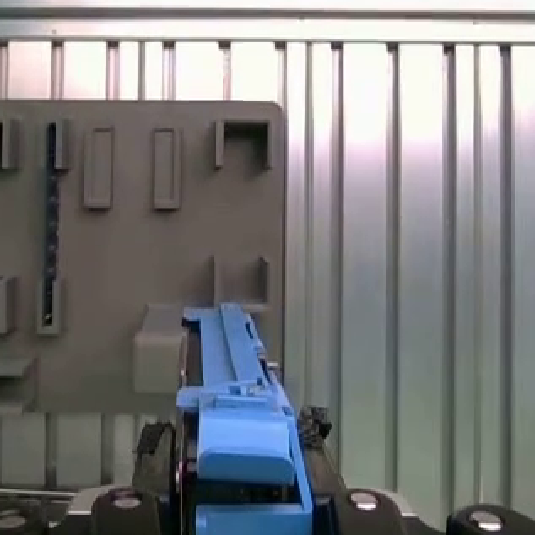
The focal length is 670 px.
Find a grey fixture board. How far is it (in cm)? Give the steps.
Location: (130, 213)
Opposite edges: (132, 102), (132, 412)
Span in pixels = 412 - 102 = 310 px
Actual span ~ 21.4 cm
Depth = focal length * actual span / span in pixels = 670 * 21.4 / 310 = 46.3 cm
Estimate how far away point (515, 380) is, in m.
0.462
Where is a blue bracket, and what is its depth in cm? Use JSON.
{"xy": [247, 432], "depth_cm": 12.9}
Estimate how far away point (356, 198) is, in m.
0.468
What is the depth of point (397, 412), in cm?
46.3
